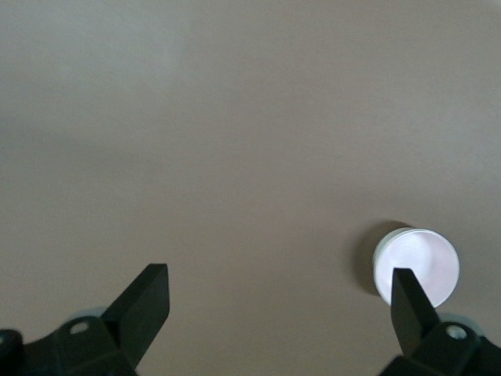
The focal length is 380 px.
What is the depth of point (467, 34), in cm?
55.5
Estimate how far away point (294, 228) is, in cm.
55.2
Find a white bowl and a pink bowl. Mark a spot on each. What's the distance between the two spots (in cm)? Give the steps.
White bowl: pixel (379, 258), depth ≈ 52.2 cm
Pink bowl: pixel (424, 259), depth ≈ 54.2 cm
Difference in the image plane ≈ 6.9 cm
Depth difference = 54.2 - 52.2 = 2.0 cm
Distance = sqrt(difference in the image plane^2 + depth difference^2) = sqrt(6.9^2 + 2.0^2) = 7.2 cm
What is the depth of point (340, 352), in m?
0.573
